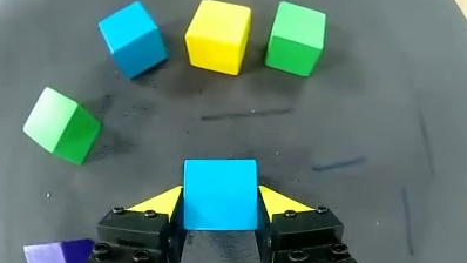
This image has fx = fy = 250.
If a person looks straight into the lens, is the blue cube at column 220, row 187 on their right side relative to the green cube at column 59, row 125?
no
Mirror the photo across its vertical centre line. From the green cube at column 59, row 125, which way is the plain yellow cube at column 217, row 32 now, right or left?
left
